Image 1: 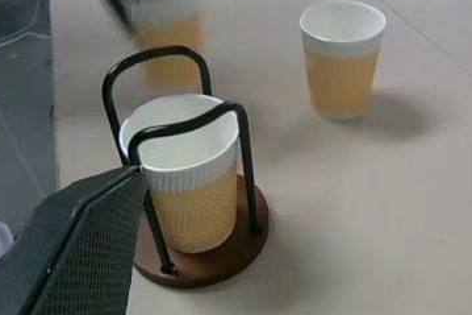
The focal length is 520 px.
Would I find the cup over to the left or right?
Right.
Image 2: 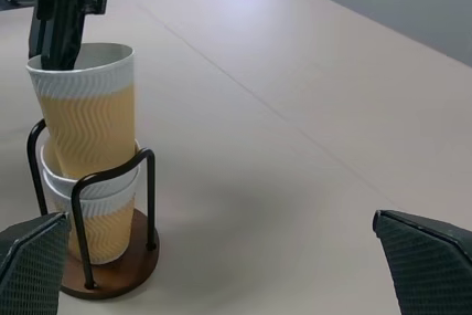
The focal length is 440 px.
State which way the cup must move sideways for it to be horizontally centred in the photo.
Right.
